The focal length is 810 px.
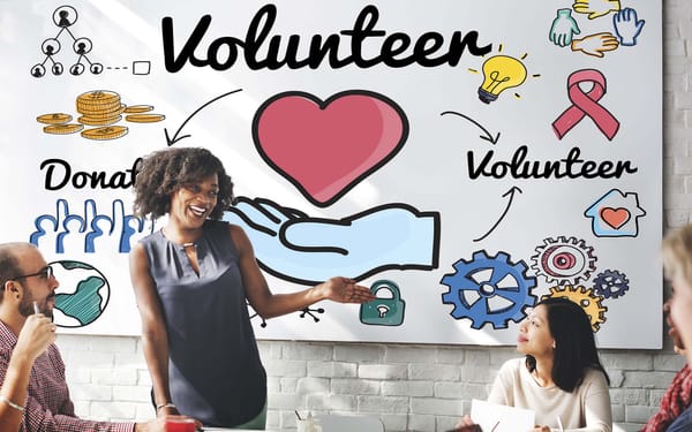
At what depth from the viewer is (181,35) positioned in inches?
140

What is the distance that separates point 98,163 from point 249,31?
89 centimetres

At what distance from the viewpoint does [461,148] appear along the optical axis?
337 centimetres

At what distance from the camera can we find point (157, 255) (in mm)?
3479

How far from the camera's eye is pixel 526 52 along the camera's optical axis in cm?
336

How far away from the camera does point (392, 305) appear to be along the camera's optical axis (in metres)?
3.37

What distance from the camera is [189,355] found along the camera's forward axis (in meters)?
3.39

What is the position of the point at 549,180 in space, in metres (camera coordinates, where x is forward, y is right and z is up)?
(3.32, 0.84, 0.15)

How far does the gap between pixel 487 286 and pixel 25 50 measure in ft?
7.56

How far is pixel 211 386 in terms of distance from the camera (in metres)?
3.37

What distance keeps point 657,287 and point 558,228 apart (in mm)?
448

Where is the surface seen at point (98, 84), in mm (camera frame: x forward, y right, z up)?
(3605, -1108, 589)

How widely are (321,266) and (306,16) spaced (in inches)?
42.9

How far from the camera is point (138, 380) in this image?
139 inches

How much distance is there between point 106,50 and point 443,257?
1.76 meters

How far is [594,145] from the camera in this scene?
330 cm

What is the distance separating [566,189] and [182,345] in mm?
1728

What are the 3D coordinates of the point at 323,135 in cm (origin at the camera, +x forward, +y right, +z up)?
(346, -10, 35)
